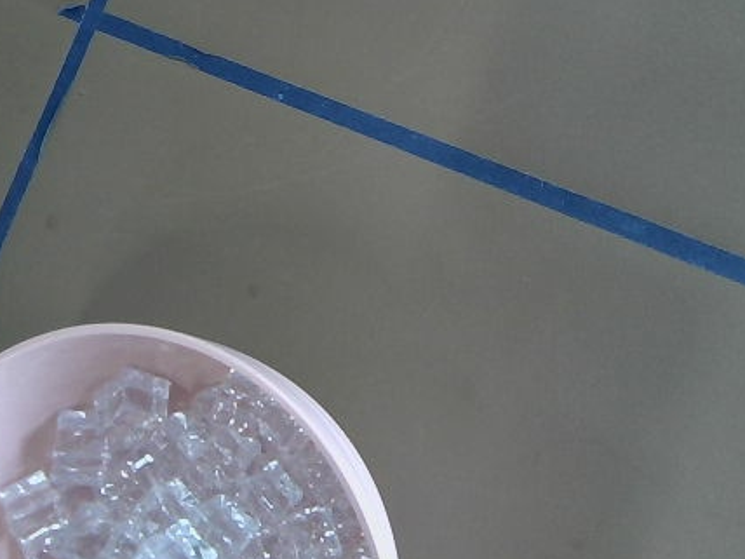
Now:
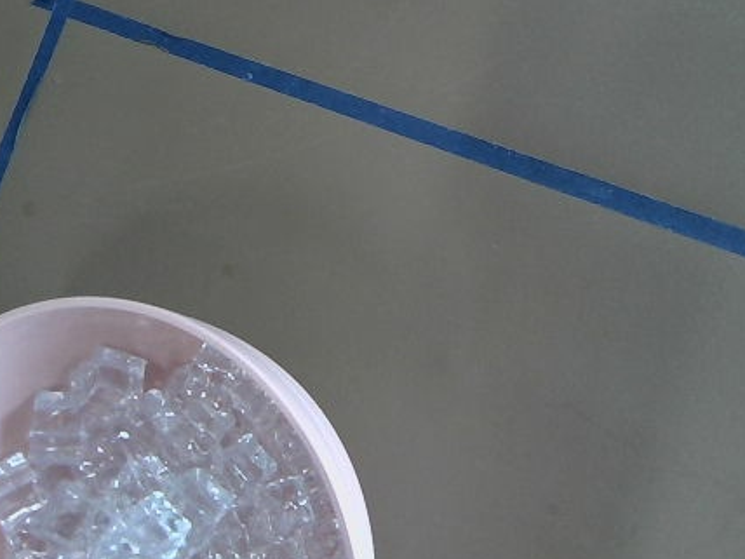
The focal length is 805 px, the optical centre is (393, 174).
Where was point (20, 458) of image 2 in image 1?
[40, 477]
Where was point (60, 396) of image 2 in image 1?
[82, 415]
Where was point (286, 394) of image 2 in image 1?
[320, 428]
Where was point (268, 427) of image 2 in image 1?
[296, 456]
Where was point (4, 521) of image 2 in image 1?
[24, 540]
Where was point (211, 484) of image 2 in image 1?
[236, 512]
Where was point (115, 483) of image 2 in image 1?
[138, 507]
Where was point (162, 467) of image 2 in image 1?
[186, 492]
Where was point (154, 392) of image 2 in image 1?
[178, 415]
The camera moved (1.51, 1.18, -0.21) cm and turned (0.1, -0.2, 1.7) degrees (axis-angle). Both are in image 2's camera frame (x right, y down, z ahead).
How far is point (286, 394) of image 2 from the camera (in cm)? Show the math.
In image 1: (320, 428)
Lens distortion: small
With the camera's turn undone = (320, 428) rotated by (-0.1, 0.2, -1.7) degrees = (330, 431)
Parallax in x = 330 − 286 = 44 px
Pixels from centre = 330 − 393 = -63 px
Depth = (focal length × move right − pixels from centre × move ahead) / parallax = (805 × 1.51 − (-63) × (-0.21)) / 44 = (1215.55 − 13.23) / 44 = 1202.32 / 44 = 27.3 cm
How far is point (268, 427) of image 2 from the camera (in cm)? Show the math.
In image 1: (296, 456)
Lens distortion: small
With the camera's turn undone = (296, 456) rotated by (-0.1, 0.2, -1.7) degrees = (307, 460)
Parallax in x = 307 − 268 = 39 px
Pixels from centre = 307 − 393 = -86 px
Depth = (focal length × move right − pixels from centre × move ahead) / parallax = (805 × 1.51 − (-86) × (-0.21)) / 39 = (1215.55 − 18.06) / 39 = 1197.49 / 39 = 30.7 cm
